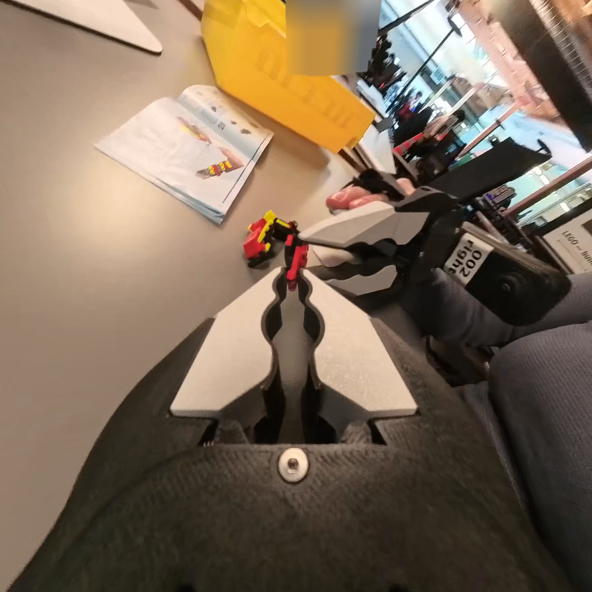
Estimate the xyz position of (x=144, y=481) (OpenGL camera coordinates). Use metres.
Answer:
(-0.029, -0.036, -0.048)

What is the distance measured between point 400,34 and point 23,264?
6639mm

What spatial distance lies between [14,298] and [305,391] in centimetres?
16.9

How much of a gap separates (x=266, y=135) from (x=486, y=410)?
48.4 centimetres

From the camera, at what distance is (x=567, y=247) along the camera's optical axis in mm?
634

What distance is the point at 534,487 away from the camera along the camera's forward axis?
8.93 inches

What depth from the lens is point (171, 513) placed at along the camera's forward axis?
0.143 ft

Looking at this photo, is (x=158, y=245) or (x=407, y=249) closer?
(x=158, y=245)

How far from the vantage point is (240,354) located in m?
0.08

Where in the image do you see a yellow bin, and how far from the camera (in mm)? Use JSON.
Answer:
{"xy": [288, 92], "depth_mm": 399}

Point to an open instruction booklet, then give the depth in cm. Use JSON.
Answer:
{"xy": [186, 150], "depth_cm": 23.4}

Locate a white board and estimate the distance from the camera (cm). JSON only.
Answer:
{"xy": [96, 22], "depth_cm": 26.2}

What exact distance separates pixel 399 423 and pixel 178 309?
0.14 meters

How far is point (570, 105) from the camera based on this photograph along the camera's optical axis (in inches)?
177.04

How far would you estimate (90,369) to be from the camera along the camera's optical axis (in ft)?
0.39

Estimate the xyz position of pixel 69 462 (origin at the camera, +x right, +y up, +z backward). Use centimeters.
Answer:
(-9.1, -6.7, -9.9)

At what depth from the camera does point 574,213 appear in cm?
64.0

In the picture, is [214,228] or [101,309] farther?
[214,228]

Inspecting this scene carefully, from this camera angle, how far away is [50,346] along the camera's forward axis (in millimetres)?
114

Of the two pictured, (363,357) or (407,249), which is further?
(407,249)

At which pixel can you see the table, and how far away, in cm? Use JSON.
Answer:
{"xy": [80, 256], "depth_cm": 14.0}
